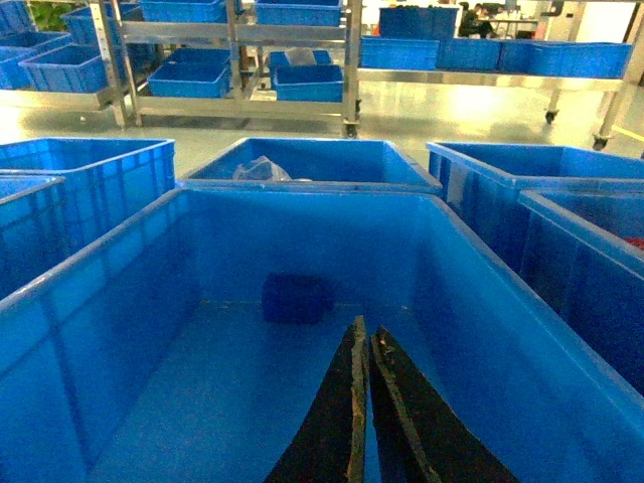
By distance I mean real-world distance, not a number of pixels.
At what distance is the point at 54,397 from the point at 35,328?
0.05 m

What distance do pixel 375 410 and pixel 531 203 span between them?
0.46 meters

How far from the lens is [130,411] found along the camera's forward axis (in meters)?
0.36

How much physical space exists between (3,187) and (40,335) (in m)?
0.41

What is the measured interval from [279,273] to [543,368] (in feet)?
1.19

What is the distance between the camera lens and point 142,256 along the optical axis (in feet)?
1.24

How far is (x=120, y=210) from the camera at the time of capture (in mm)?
701

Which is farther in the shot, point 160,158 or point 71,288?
point 160,158

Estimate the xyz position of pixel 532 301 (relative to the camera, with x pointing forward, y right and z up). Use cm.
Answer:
(24.7, 12.3, -3.0)

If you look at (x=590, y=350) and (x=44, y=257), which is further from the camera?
(x=44, y=257)

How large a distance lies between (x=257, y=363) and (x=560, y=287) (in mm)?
331

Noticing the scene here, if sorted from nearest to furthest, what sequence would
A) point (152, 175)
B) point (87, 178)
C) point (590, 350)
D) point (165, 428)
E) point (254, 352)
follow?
point (590, 350) < point (165, 428) < point (254, 352) < point (87, 178) < point (152, 175)

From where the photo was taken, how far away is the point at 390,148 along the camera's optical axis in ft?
2.80

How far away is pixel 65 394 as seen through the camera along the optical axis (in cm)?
27.3

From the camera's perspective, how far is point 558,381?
0.674 feet

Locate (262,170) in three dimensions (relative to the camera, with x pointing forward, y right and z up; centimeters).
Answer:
(72.5, -12.3, 14.5)

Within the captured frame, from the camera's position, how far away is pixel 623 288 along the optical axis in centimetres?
33.2

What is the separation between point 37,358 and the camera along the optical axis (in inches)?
9.64

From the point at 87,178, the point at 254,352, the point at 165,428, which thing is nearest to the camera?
the point at 165,428

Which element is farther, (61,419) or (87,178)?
(87,178)

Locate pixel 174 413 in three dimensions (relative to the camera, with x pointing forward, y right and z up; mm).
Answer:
(369, -142, -147)

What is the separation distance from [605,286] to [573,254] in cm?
5.4

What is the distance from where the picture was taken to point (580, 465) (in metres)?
0.19
